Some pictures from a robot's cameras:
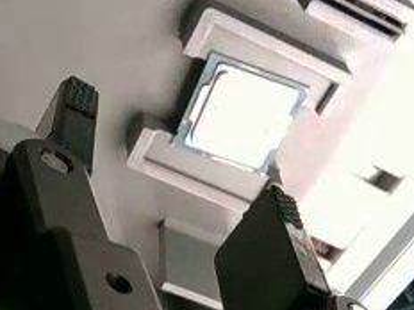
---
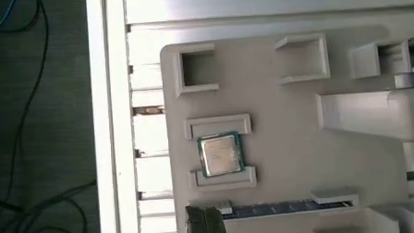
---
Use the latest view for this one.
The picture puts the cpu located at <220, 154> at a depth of 12.8 in.
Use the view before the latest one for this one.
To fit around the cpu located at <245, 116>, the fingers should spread 1.4 in.
